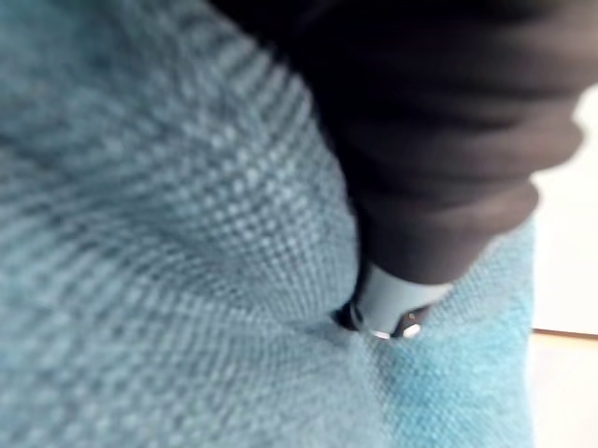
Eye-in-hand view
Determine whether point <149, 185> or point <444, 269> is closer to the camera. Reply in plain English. point <149, 185>
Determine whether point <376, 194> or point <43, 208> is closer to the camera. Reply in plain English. point <43, 208>
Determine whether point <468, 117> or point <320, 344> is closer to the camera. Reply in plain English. point <468, 117>
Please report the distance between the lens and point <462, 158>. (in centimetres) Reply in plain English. Estimated at 5.3 cm.
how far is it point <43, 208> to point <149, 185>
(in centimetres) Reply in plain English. roughly 1.5 cm
